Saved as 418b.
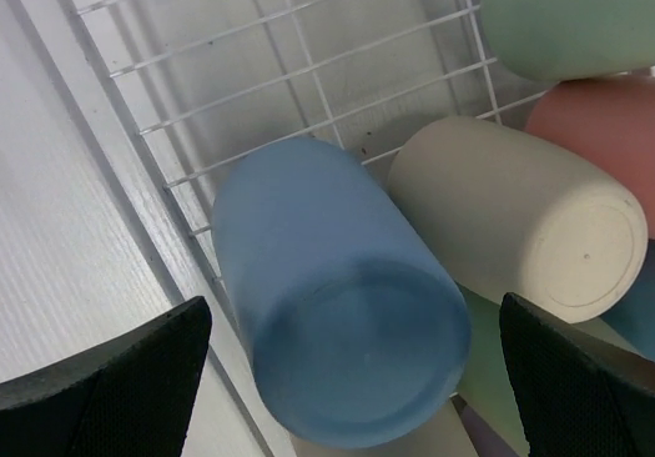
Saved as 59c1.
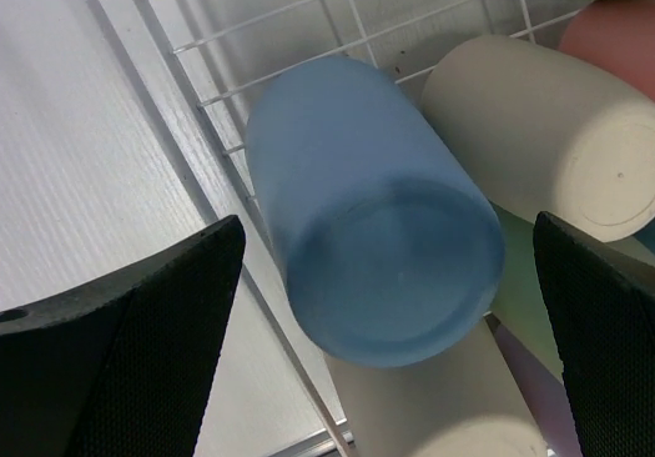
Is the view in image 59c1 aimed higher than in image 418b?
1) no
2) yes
1
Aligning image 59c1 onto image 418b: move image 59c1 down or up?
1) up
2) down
2
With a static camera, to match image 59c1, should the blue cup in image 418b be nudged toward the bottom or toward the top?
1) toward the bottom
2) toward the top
2
